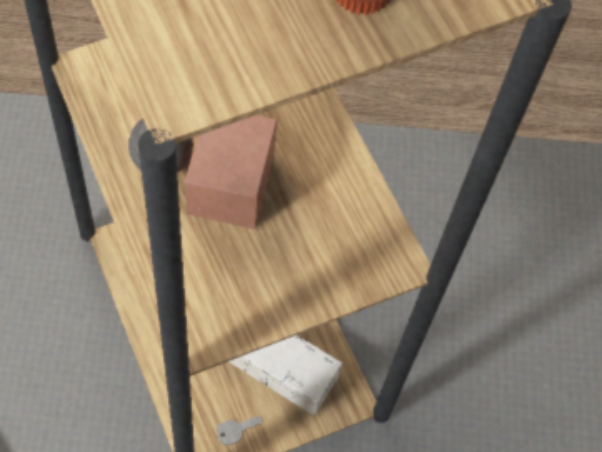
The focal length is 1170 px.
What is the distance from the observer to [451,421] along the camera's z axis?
3.562ft

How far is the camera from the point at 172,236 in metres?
0.548

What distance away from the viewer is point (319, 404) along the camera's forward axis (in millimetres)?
1060

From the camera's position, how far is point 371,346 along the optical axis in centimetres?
111.1

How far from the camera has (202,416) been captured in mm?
1065

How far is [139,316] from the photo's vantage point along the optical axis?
110.1 centimetres

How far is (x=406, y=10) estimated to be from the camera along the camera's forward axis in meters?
0.519

